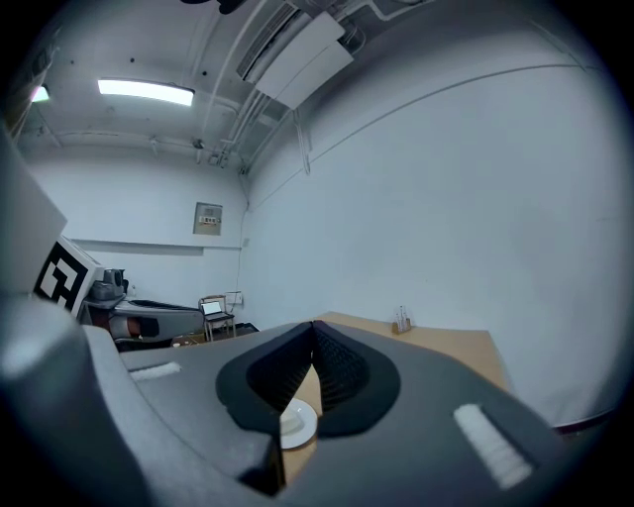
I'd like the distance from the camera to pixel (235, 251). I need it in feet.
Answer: It's roughly 8.5 feet from the lens.
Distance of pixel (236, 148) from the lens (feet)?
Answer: I'd estimate 6.8 feet.
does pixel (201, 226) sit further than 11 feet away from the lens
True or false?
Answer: False
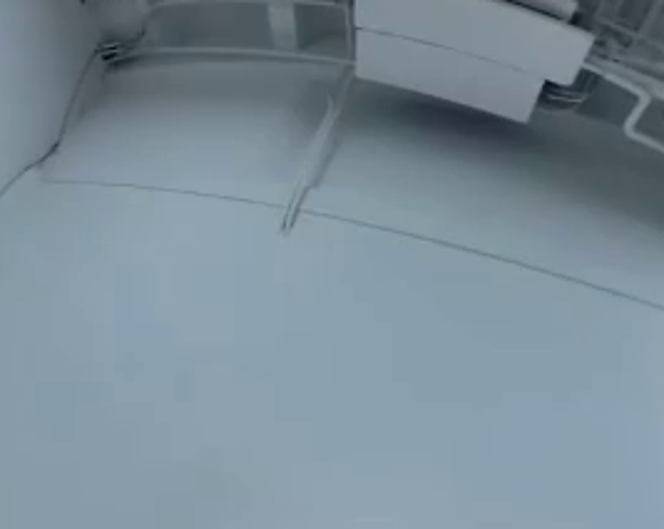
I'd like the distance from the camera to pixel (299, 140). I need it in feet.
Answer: It's roughly 5.9 feet from the lens.
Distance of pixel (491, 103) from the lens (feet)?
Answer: I'd estimate 5.6 feet.
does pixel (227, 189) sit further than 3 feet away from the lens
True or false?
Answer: True
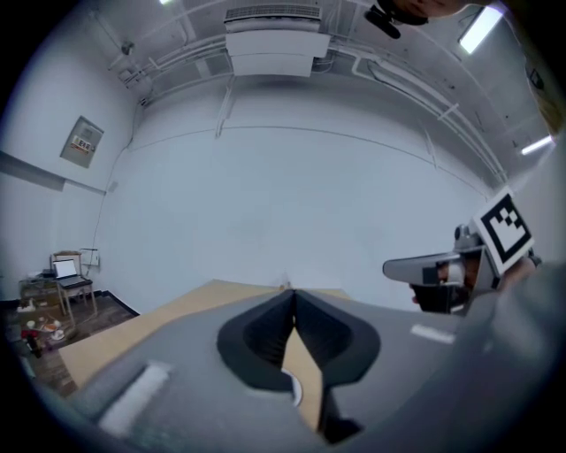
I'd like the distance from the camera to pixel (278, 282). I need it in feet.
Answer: It's roughly 2.6 feet from the lens.
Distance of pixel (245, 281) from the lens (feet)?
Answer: I'd estimate 2.6 feet.
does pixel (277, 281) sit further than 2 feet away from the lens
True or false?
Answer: True
